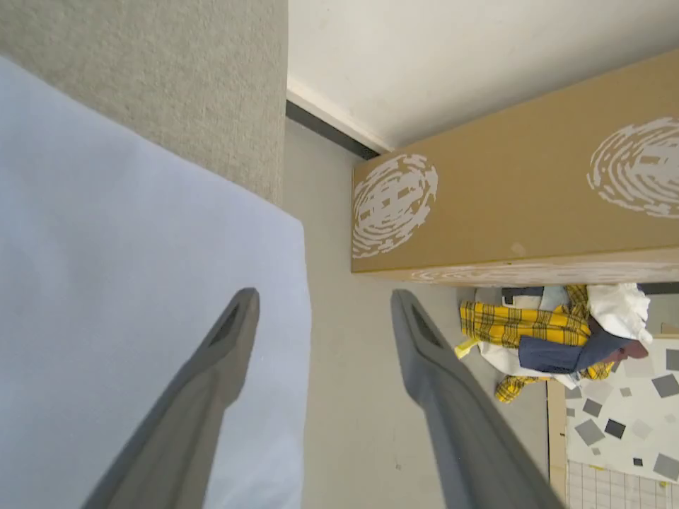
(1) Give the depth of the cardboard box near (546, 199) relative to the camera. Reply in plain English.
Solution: Looks like 0.464 metres.
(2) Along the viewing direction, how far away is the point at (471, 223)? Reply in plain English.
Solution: Its depth is about 0.539 metres.
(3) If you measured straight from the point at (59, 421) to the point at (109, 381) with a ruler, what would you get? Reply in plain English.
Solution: My estimate is 0.019 metres.
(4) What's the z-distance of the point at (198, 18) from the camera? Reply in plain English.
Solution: It's 0.165 metres away.
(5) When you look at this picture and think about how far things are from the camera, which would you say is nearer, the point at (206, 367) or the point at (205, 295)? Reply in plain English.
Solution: The point at (206, 367) is closer to the camera.
